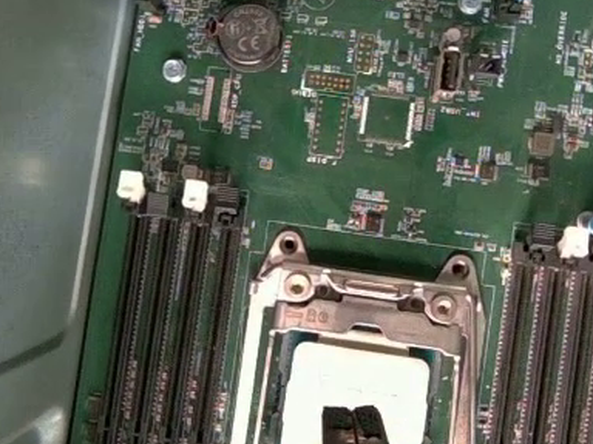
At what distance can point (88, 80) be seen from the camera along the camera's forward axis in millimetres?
185

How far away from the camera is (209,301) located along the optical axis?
0.203m

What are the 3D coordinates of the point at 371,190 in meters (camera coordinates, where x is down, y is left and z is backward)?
(-0.011, -0.025, -0.200)

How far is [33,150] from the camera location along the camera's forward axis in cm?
15.9

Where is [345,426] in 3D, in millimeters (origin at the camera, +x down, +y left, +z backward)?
(45, -11, -139)

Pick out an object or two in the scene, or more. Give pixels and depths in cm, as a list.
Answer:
- green board (434, 80): 19.2 cm

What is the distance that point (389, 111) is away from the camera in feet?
0.652

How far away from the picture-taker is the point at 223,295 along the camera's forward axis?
0.200 meters

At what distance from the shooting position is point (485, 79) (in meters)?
0.195

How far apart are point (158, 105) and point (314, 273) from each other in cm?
7.7

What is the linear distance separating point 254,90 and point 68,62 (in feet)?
0.195

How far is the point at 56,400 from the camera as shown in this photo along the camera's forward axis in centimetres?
19.8

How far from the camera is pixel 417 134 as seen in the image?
19.8 centimetres

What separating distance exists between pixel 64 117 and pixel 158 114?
0.037 m
